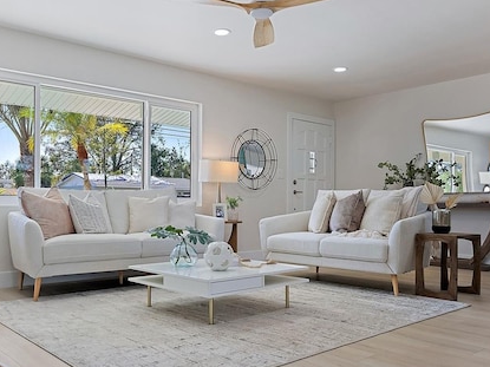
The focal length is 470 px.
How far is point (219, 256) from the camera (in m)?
3.18
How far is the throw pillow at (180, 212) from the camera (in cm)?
493.0
